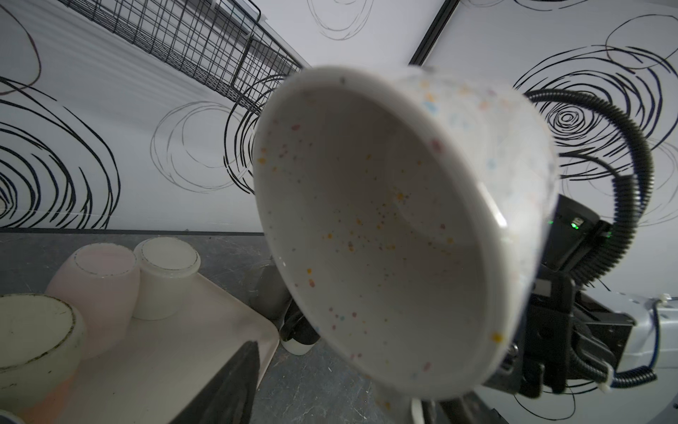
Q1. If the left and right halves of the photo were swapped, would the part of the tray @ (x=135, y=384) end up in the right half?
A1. yes

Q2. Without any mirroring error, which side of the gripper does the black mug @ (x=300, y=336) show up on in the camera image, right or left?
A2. left

